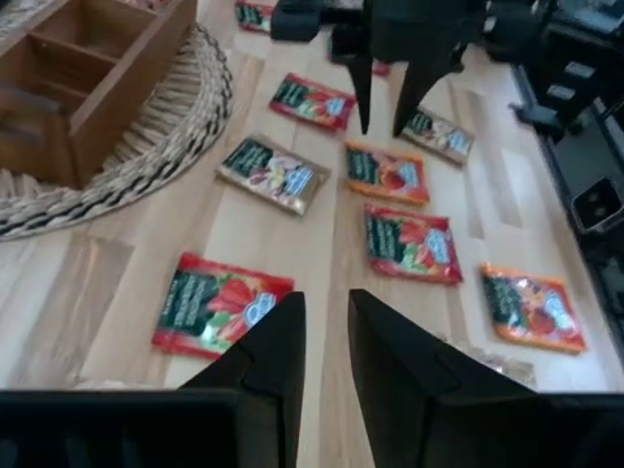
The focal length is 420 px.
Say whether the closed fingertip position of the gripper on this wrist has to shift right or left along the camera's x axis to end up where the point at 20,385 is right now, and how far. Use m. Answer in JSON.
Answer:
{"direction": "left", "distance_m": 0.152}

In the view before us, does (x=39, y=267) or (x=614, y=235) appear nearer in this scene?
(x=39, y=267)

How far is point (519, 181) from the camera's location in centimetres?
43.3

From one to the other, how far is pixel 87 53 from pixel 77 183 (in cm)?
9.4

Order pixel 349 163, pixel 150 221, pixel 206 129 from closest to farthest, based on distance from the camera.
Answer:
pixel 150 221, pixel 206 129, pixel 349 163

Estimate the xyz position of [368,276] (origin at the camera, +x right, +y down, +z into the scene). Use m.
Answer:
(0.040, 0.030, 0.307)

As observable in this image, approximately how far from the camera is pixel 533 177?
1.462 ft

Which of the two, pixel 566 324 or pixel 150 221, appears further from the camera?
pixel 566 324

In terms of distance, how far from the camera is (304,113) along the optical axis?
397 millimetres

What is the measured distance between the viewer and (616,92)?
747 mm

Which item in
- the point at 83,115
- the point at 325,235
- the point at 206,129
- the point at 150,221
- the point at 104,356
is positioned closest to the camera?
the point at 104,356

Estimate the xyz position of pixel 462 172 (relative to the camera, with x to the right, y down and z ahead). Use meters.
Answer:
(0.145, -0.060, 0.415)

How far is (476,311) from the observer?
316mm

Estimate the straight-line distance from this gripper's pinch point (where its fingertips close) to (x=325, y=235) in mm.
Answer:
209

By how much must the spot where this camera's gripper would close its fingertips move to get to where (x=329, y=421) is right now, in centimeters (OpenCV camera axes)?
(0.5, 8.6, 12.7)

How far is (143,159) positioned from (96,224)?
0.06m

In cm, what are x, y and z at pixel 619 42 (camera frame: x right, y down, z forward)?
(50.2, -31.4, 71.3)

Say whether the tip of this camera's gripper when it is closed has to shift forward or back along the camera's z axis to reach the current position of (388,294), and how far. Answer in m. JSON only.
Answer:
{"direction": "forward", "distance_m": 0.192}

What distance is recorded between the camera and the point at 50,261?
0.803 feet

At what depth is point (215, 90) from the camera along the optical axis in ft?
1.24

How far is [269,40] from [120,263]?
317 mm

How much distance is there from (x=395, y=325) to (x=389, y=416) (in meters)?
0.02

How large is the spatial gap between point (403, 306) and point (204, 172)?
0.586 feet

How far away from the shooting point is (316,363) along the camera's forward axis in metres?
0.26

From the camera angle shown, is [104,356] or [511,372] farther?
[511,372]

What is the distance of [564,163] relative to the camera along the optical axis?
479 millimetres

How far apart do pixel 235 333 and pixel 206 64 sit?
27.2cm
